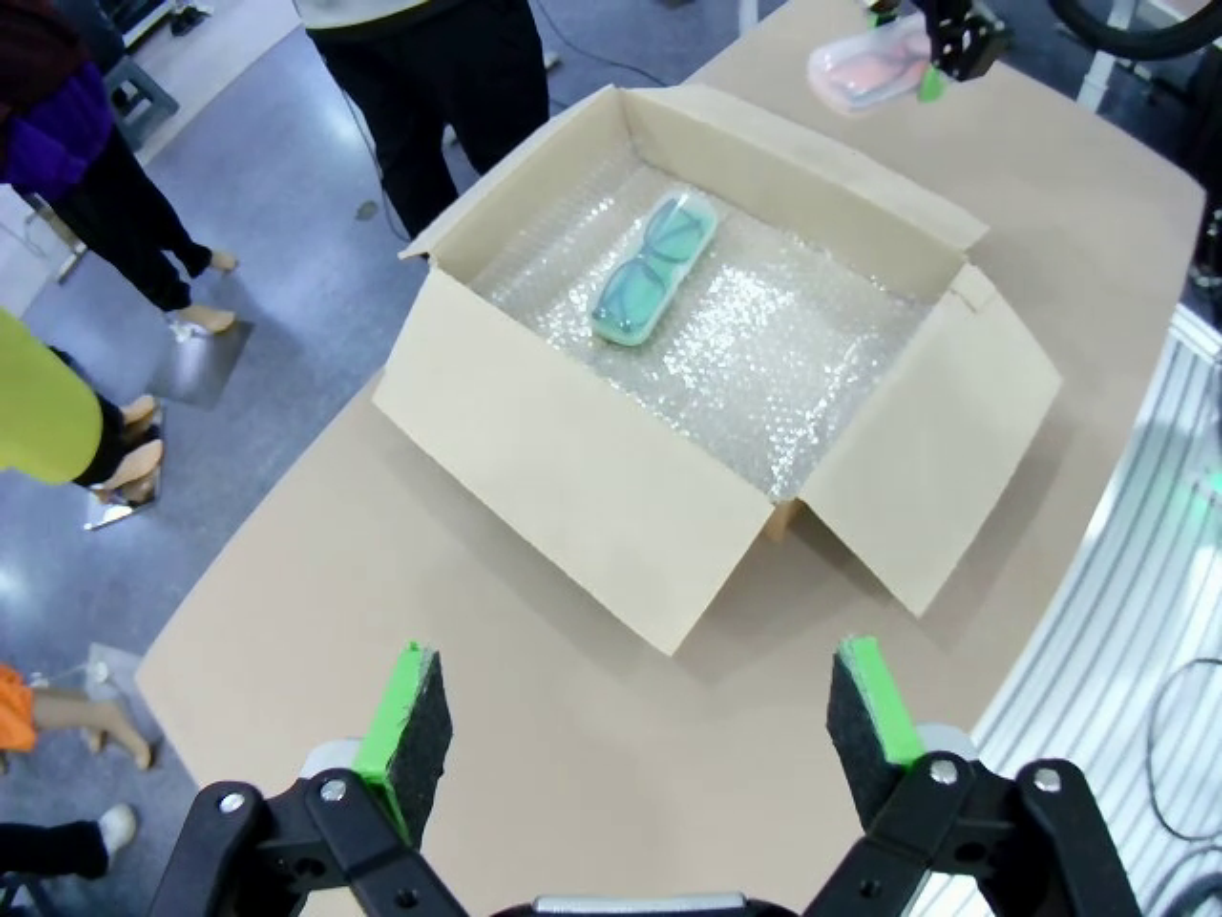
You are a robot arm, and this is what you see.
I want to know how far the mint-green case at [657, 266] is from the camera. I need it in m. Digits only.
0.592
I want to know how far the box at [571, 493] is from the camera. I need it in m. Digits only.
0.485
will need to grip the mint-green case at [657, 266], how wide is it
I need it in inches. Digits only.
2.0
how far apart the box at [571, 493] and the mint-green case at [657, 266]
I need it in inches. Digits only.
9.2
